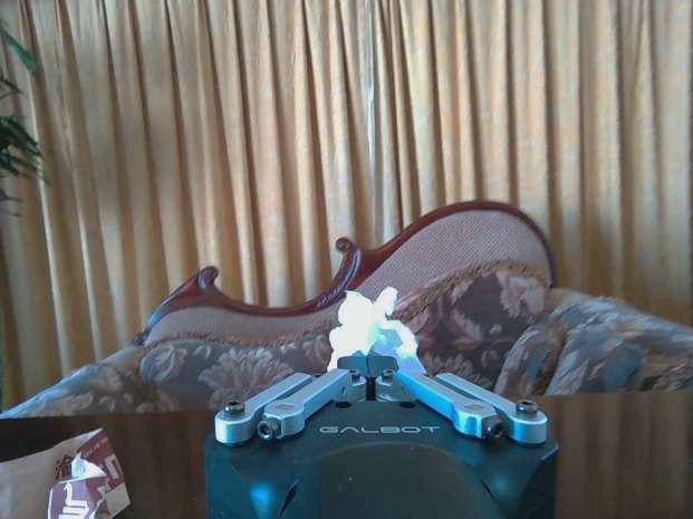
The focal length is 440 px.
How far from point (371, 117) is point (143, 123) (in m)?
1.18

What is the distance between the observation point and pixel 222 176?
226.7 cm

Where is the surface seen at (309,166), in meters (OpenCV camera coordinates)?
(-0.187, -0.473, 2.230)

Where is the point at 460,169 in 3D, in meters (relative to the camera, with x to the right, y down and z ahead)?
(0.582, -0.463, 2.238)

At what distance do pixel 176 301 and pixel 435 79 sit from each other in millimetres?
1630

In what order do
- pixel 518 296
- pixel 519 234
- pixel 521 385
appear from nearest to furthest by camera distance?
pixel 521 385 → pixel 518 296 → pixel 519 234

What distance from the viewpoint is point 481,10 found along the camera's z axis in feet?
7.11

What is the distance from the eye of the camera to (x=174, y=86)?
7.328 feet

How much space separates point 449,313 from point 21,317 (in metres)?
2.31

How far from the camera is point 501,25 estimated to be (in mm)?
2164

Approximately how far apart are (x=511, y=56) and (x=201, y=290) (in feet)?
6.11

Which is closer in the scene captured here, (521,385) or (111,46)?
(521,385)

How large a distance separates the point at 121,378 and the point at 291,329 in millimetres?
605

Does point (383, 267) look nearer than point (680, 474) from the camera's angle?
No

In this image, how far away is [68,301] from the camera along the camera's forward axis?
7.690ft

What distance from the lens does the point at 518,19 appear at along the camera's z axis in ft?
7.08

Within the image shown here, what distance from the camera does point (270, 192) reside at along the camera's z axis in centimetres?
224.8

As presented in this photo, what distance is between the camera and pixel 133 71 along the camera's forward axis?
7.316 ft

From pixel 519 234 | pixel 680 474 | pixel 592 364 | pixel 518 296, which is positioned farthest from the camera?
pixel 519 234

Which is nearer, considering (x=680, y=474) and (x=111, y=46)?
(x=680, y=474)

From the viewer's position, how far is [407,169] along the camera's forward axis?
223.7 centimetres

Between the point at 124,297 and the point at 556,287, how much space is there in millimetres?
2137

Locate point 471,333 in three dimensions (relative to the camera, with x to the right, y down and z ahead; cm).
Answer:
(40.8, 24.1, 142.5)
